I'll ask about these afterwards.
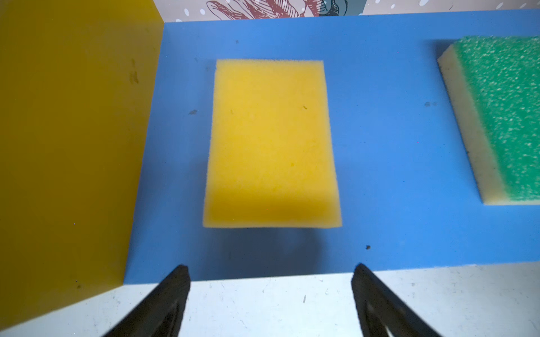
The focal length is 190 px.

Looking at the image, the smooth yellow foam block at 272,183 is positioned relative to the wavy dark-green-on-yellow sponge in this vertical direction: down.
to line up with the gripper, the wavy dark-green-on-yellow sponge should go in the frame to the left.
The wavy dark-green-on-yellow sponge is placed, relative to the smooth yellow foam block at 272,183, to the right in this shot.
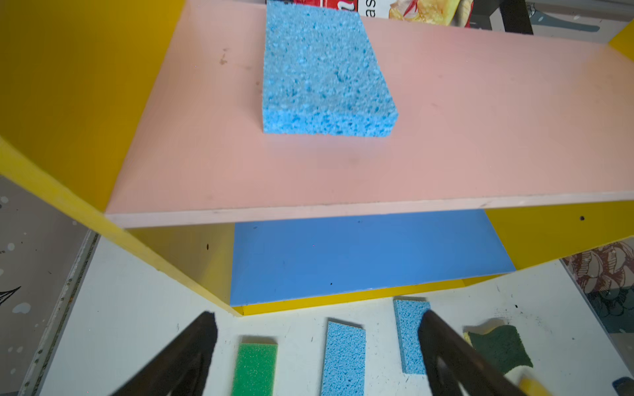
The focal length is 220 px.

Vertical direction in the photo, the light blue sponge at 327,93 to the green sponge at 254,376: down.
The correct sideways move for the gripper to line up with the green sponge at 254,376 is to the left.
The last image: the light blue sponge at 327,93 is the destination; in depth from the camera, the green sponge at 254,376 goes closer
